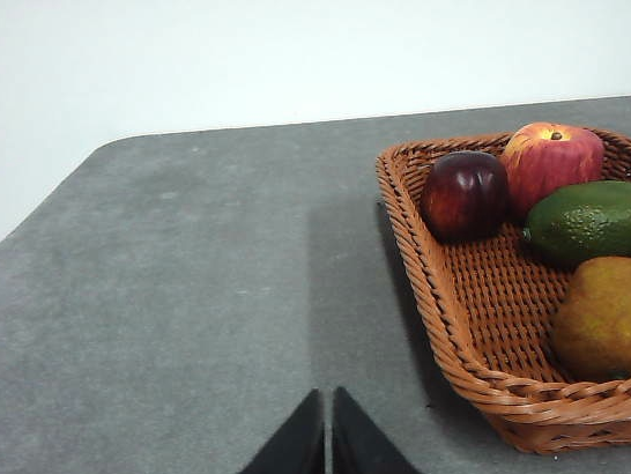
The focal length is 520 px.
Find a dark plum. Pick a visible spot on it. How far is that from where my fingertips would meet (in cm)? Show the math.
Where the fingertips would meet: at (333, 404), depth ≈ 12.3 cm
Dark plum: at (466, 194), depth ≈ 35.4 cm
Ahead = object depth - fingertip depth = 35.4 - 12.3 = 23.1 cm
Right of the fingertips ≈ 9.2 cm
Down from the fingertips ≈ -8.6 cm
Total distance = √(ahead² + right² + down²) = √(23.1² + 9.2² + (-8.6)²) = 26.3 cm
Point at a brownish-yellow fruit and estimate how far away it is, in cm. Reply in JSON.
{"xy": [616, 318], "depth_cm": 24.1}
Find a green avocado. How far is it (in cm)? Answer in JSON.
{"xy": [592, 221], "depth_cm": 31.8}
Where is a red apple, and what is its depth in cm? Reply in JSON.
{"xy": [552, 162], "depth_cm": 35.7}
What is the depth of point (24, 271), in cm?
41.6
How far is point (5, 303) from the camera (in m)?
0.379
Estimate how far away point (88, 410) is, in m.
0.285
